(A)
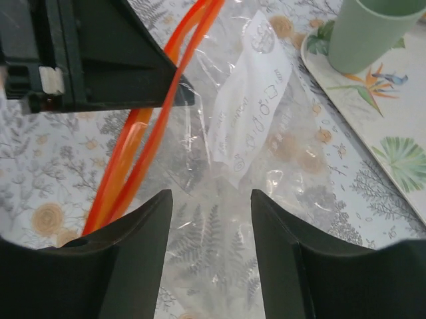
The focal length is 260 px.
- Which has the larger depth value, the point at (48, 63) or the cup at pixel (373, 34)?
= cup at pixel (373, 34)
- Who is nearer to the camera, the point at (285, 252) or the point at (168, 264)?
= point at (285, 252)
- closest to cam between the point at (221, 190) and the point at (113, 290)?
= point at (113, 290)
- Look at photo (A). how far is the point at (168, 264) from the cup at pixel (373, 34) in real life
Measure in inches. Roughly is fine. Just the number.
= 13
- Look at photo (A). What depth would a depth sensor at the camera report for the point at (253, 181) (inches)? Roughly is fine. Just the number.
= 13
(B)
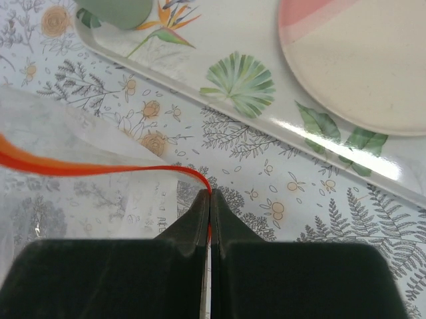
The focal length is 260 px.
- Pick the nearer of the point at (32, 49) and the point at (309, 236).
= point at (309, 236)
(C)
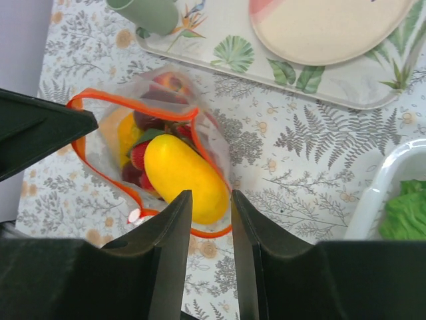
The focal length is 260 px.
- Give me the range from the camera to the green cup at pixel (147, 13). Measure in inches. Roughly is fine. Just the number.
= 16
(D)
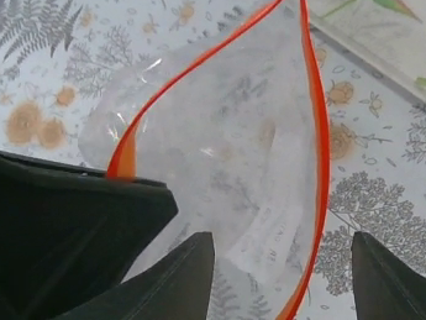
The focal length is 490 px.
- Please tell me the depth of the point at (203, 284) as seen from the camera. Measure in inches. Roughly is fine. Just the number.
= 5
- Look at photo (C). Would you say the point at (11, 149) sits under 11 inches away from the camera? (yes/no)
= yes
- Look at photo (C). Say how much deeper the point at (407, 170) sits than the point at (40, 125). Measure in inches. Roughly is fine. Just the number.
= 3
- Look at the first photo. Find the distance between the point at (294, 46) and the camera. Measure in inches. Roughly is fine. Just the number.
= 14
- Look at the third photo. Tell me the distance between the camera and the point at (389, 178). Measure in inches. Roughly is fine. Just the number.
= 9
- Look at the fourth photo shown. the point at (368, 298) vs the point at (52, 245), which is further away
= point at (52, 245)
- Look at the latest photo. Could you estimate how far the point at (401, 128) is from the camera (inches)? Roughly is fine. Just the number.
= 13
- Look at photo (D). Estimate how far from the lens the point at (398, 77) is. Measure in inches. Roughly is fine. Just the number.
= 14
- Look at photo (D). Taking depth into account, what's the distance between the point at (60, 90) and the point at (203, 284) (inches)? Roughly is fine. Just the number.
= 16
